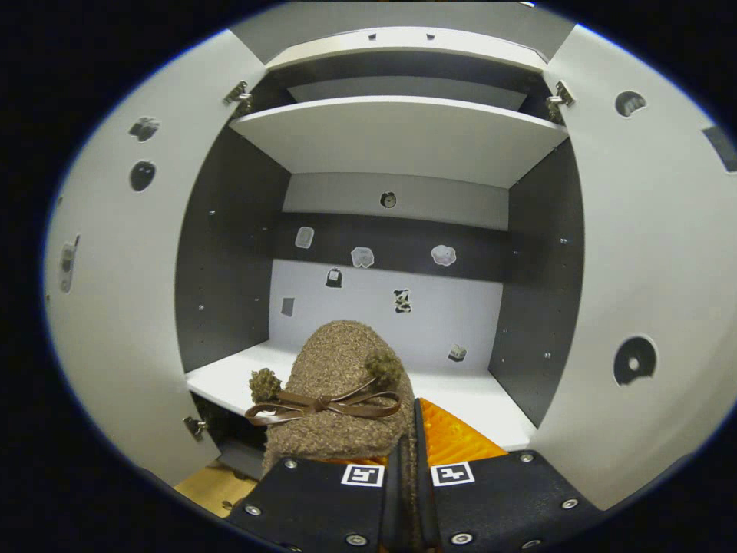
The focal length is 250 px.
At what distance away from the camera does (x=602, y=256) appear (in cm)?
14.3

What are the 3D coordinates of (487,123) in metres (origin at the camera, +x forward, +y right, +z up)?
(0.239, 0.149, 0.237)

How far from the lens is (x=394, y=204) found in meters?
0.507

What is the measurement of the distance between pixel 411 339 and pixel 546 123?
0.514 meters

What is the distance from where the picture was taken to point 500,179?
41.6 cm

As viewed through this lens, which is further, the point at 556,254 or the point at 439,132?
the point at 439,132

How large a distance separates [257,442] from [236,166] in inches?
23.35

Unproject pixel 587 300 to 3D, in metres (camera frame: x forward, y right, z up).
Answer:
(0.164, 0.208, -0.025)

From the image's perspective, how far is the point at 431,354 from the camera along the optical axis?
0.498 metres

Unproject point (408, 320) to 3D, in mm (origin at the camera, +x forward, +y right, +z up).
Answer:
(507, 83, -107)

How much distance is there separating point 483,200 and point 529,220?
147mm

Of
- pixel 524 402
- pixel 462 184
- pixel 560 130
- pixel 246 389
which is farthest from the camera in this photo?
pixel 462 184

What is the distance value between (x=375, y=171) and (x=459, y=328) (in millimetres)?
431

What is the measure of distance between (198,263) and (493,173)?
55.4cm

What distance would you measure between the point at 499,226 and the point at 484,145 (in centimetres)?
22.7

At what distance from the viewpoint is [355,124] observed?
299mm

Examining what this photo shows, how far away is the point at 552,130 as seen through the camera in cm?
19.7

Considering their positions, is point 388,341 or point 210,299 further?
point 388,341

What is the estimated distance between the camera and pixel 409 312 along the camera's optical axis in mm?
506

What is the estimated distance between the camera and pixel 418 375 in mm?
444

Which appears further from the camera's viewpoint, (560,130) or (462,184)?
(462,184)

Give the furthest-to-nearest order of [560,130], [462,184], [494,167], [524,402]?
[462,184]
[494,167]
[524,402]
[560,130]

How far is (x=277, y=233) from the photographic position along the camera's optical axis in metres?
0.552
